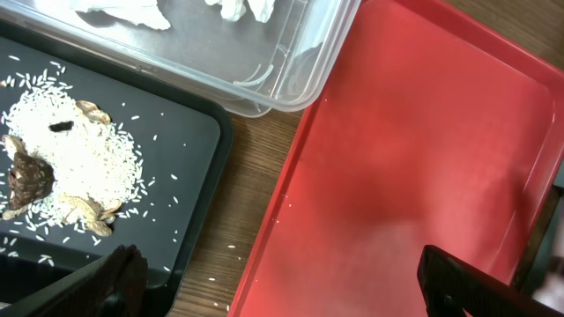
The spot at pixel (340,139) appears at a camera distance of 0.28 meters.
The segment joining the spot at pixel (70,139) and the spot at pixel (340,139) has a length of 0.23 meters.
From the camera's viewpoint, the closer of the spot at pixel (353,83) and the spot at pixel (523,182) is the spot at pixel (353,83).
Depth-wise, of the spot at pixel (70,139) and the spot at pixel (341,244), the nearer is the spot at pixel (70,139).
From the viewpoint of this photo, the spot at pixel (352,269) is 0.30 meters away.
The spot at pixel (226,80) appears at a camera distance of 0.25 meters.
